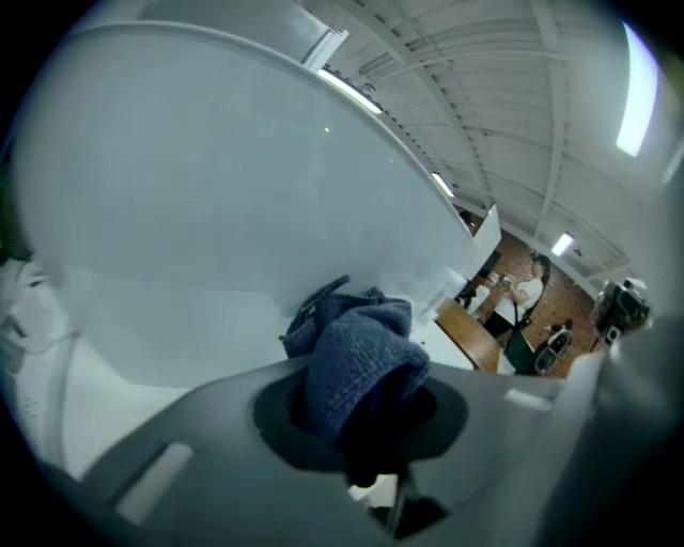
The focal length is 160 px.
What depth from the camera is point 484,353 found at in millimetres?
561

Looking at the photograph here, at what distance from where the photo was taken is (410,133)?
2.776 m

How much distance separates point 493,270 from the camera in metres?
3.204

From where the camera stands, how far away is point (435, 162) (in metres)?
3.427

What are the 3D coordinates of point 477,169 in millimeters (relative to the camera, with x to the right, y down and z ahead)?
(2563, -2055, 2374)

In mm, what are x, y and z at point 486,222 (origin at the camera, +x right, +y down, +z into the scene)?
(1473, -525, 1369)

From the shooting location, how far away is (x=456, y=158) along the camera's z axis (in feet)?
8.664

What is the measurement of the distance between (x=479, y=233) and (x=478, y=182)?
2.380 metres

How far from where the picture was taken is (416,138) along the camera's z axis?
2882 millimetres

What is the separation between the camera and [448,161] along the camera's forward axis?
299.0cm

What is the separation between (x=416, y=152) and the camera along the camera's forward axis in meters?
3.318

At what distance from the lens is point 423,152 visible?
3.280 metres

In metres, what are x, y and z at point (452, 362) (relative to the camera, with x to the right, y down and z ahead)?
(0.290, 0.256, 0.369)
